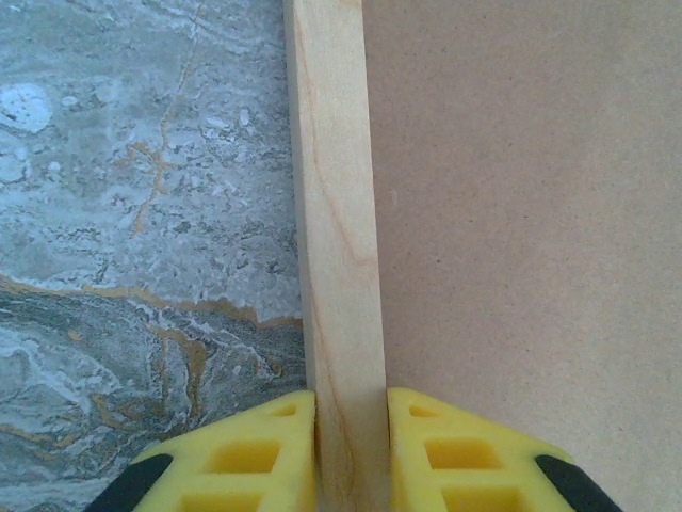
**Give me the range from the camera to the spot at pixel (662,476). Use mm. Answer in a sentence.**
Measured from the camera, the spot at pixel (662,476) is 118 millimetres away.

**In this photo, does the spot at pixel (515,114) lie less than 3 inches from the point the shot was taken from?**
No.

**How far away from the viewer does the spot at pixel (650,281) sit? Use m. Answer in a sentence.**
The camera is separated from the spot at pixel (650,281) by 0.118 metres.

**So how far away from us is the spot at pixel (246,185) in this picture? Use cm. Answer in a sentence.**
The z-distance from the camera to the spot at pixel (246,185) is 9.7 centimetres.

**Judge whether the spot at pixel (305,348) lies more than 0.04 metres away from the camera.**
Yes.

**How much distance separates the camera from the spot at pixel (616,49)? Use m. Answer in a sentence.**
Along the camera's viewing axis, the spot at pixel (616,49) is 0.116 metres out.

